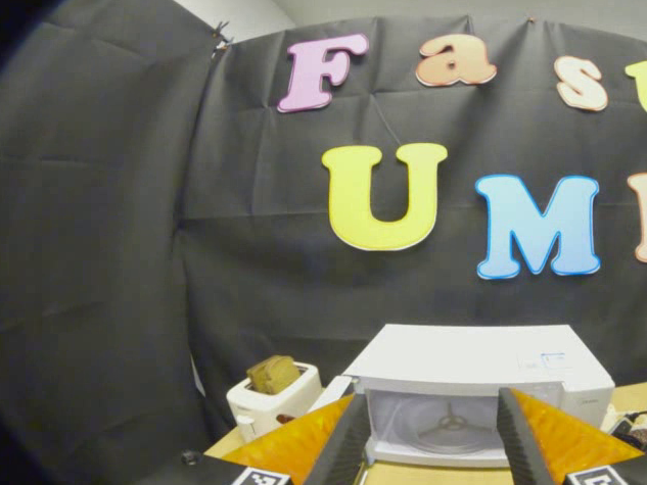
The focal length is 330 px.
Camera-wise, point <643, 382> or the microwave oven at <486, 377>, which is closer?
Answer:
microwave oven at <486, 377>
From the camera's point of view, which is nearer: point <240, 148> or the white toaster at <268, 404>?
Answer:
white toaster at <268, 404>
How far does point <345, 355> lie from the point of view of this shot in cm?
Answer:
87.2
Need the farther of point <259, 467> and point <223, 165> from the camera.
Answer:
point <223, 165>
